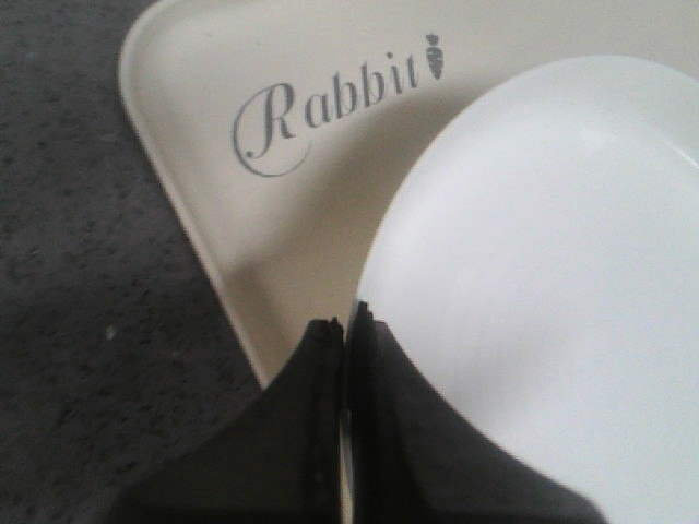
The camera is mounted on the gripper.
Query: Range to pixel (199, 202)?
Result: 17.9 centimetres
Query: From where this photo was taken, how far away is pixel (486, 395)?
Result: 16.8 centimetres
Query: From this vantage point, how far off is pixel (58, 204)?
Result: 16.8 centimetres
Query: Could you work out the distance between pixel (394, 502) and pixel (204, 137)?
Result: 15.0 centimetres
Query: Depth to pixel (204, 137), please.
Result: 18.6 centimetres
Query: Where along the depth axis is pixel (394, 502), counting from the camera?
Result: 6.3 centimetres
